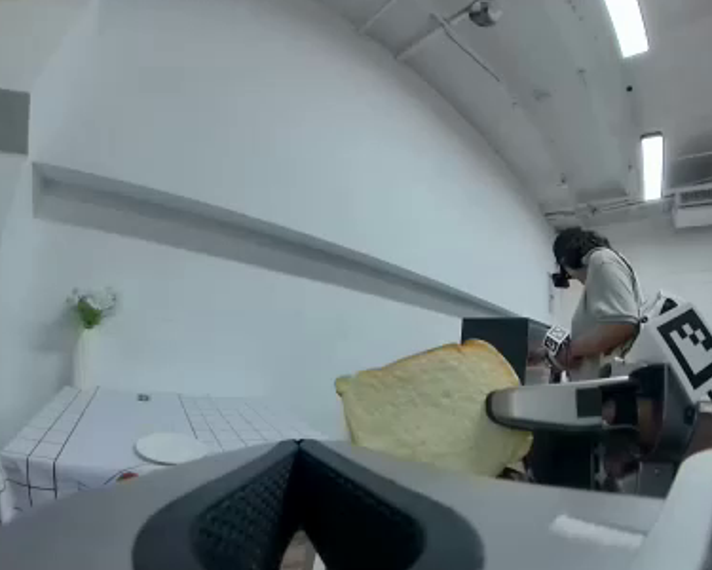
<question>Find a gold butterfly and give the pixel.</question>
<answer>not in the image</answer>
<question>At what distance from the camera does point (511, 394) appear in centimeters? No need to be exact.</question>
<answer>19 cm</answer>
<question>what is distance of the small plate to the camera
[centimeters] No need to be exact.</question>
<answer>47 cm</answer>
<question>Please report the distance between the lens and point (266, 299). [centimeters] No need to be exact.</question>
<answer>118 cm</answer>
